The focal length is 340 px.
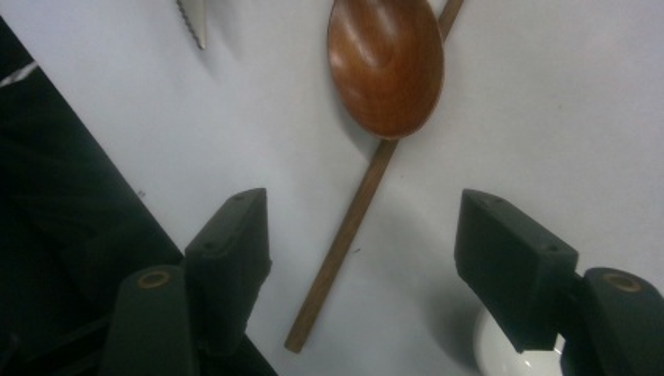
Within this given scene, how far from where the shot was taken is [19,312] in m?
0.160

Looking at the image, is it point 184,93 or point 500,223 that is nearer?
point 500,223

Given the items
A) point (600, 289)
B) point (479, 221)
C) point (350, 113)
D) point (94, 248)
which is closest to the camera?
point (600, 289)

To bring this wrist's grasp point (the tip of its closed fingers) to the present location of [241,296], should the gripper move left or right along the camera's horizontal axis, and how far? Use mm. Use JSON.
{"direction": "left", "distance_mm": 29}

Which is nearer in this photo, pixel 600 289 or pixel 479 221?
pixel 600 289

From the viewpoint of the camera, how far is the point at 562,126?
5.18 inches

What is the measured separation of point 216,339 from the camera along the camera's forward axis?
0.233 feet

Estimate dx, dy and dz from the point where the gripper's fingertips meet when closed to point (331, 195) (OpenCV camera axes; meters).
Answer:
(-0.009, -0.006, 0.024)

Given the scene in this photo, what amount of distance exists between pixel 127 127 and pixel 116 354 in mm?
118

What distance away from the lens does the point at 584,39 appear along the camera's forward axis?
0.432 ft

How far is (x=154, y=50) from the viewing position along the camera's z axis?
0.142 metres

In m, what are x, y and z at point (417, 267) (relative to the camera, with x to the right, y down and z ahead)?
(0.034, 0.031, 0.134)

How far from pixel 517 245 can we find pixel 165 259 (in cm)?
17.3

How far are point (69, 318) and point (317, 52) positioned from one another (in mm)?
178

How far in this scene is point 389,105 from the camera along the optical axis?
0.118 m

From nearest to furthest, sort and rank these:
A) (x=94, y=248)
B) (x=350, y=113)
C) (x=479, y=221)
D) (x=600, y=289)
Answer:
(x=600, y=289)
(x=479, y=221)
(x=350, y=113)
(x=94, y=248)

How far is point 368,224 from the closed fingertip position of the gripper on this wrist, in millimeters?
24

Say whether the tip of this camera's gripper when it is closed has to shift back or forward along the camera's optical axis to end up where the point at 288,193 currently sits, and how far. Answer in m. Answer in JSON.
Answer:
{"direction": "forward", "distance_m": 0.025}

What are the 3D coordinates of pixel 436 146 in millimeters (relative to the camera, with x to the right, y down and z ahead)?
(42, -17, 134)

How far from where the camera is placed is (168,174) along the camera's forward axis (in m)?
0.140

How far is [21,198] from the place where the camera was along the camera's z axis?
18.7 centimetres

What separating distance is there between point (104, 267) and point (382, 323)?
6.08 inches

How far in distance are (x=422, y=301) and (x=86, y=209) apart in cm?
18.6

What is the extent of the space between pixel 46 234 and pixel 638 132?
0.937ft

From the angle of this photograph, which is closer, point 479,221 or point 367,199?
point 479,221

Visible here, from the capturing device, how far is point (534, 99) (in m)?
0.132

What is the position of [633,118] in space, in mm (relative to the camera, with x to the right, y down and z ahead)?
(117, -27, 130)
